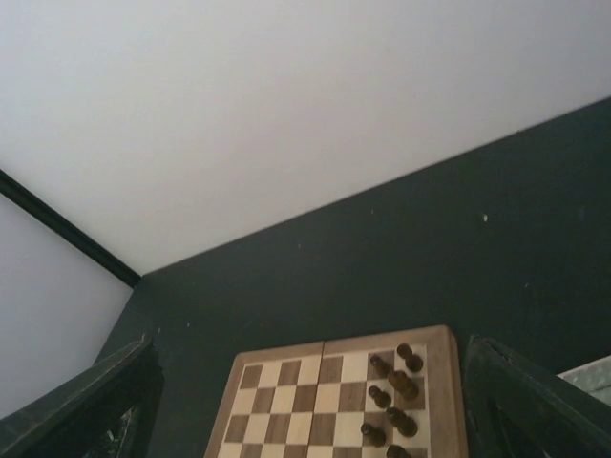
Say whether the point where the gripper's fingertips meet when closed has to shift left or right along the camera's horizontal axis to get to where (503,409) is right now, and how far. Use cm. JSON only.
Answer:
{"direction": "right", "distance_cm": 4.0}

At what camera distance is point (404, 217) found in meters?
0.552

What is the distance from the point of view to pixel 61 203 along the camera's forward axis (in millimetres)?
838

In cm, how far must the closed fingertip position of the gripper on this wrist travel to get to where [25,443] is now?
6.0

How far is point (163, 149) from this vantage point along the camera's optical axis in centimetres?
69.0

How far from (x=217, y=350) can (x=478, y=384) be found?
545mm

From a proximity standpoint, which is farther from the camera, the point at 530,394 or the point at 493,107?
the point at 493,107

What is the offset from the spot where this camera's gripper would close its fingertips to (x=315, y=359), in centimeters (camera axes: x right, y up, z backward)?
(1.3, -11.6, -33.5)

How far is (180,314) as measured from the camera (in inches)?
28.24

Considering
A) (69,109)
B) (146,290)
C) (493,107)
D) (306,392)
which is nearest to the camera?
(306,392)

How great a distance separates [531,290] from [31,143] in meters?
0.871

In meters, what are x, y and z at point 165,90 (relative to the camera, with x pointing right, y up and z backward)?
(-0.222, 0.228, -0.605)

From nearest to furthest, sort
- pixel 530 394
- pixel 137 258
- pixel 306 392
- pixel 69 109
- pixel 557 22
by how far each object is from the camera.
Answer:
pixel 530 394, pixel 306 392, pixel 557 22, pixel 69 109, pixel 137 258

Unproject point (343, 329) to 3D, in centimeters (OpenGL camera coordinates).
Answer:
(5.2, -12.5, -47.0)

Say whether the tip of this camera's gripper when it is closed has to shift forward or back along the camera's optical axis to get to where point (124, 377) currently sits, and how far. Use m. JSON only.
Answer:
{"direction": "back", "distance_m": 0.019}

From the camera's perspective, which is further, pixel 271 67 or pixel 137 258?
pixel 137 258

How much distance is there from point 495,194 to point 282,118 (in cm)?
33.9

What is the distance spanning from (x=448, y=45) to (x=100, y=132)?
60.1cm

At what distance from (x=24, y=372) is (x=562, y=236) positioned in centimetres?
94.1

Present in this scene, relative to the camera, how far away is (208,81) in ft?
1.916

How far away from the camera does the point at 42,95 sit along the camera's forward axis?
64.7cm

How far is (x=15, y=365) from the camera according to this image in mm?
729

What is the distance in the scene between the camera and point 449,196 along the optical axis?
530 millimetres

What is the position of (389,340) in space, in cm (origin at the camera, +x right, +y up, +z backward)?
(9.3, -11.7, -39.5)

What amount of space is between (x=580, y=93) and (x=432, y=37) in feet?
0.730

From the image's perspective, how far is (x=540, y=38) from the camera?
47.4 cm

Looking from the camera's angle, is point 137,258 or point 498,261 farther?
point 137,258
